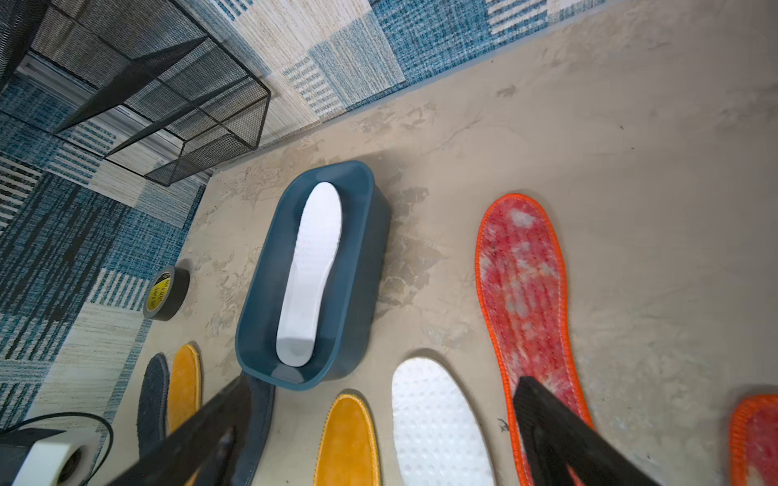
The teal storage box at pixel (x=349, y=296) lies to the gripper's left.
The camera sees the teal storage box at pixel (x=349, y=296) at a depth of 0.27m.
